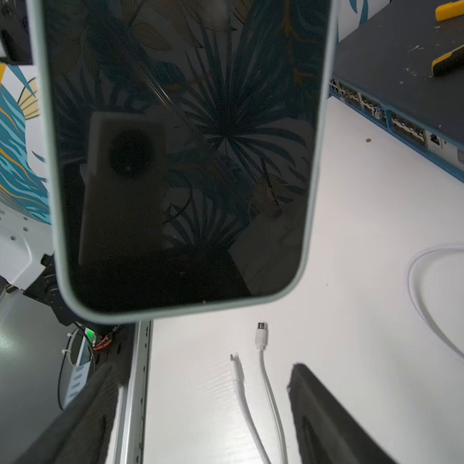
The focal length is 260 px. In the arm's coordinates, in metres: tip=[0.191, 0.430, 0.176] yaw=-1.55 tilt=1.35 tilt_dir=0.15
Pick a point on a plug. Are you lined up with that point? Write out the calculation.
Plug: pixel (260, 331)
Where the gripper would land if lowered vertically: (321, 462)
Error right in the picture ≈ -0.029 m
Error up in the picture ≈ 0.101 m
Picture right, in the arm's axes = (cos(yaw), sin(yaw)) = (cos(-1.55), sin(-1.55)) = (0.021, -1.000)
Picture up, in the arm's axes = (-sin(yaw), cos(yaw)) = (1.000, 0.021)
Move = error right × picture right + error up × picture up = -0.029 × (0.021, -1.000) + 0.101 × (1.000, 0.021) = (0.100, 0.031) m
New position = tip + move = (0.191, 0.430) + (0.100, 0.031) = (0.291, 0.461) m
Distance to move = √(0.100² + 0.031²) = 0.105 m
Lined up (within 0.02 m)? 0.105 ≥ 0.02, so no
